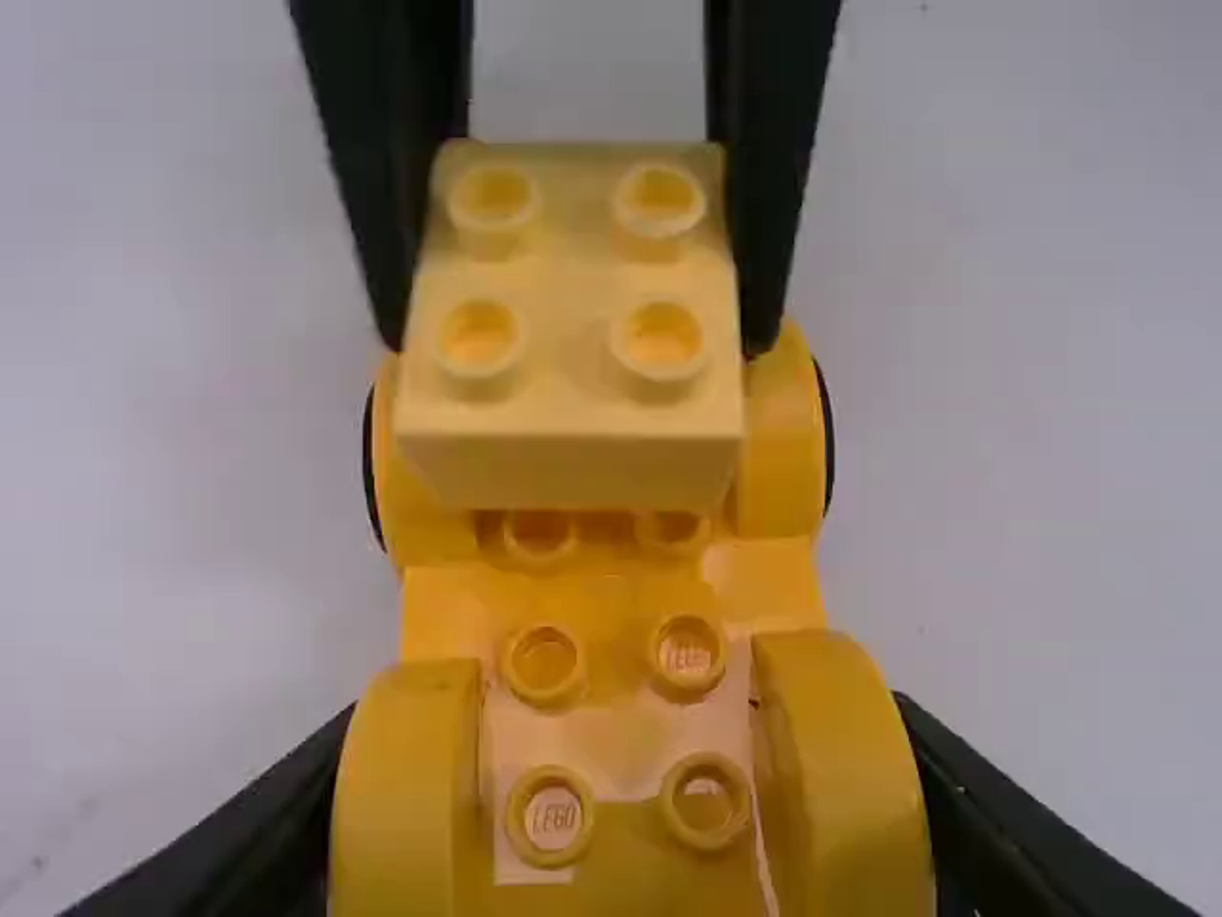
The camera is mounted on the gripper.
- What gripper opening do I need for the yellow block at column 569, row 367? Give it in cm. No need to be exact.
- 3 cm, roughly.
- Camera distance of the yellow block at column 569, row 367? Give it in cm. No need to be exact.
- About 7 cm.
